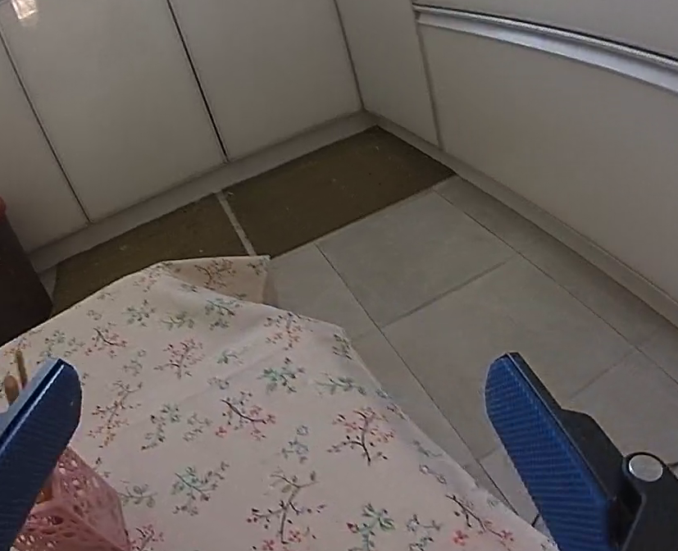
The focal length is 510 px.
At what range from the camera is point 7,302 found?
0.95 m

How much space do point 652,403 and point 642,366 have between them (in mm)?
64

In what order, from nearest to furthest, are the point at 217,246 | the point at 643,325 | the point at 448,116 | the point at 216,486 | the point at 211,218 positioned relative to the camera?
1. the point at 216,486
2. the point at 643,325
3. the point at 448,116
4. the point at 217,246
5. the point at 211,218

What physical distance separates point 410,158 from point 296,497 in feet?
3.33

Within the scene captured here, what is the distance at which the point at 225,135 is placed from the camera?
1.24 meters

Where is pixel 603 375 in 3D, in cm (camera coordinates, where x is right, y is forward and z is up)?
(37.9, 64.4, -15.0)

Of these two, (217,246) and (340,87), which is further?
(340,87)

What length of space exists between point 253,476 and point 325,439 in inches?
2.49

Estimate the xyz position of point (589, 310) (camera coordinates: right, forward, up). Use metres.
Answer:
(0.401, 0.741, -0.063)

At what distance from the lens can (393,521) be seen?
320 millimetres

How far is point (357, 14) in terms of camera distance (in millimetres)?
1083

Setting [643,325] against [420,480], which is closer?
[420,480]

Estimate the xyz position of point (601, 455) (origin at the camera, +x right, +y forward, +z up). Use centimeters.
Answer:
(4.7, 7.7, -3.2)

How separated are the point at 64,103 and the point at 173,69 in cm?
27.9

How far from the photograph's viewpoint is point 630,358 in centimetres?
64.7

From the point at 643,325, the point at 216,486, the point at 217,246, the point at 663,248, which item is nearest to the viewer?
the point at 216,486

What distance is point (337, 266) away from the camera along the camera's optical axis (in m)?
0.98

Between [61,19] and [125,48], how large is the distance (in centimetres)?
17.3

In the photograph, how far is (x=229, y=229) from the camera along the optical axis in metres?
1.19

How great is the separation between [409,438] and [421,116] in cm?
83.1

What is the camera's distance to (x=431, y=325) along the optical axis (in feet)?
2.65

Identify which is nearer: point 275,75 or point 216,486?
point 216,486

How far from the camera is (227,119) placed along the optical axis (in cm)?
121.6
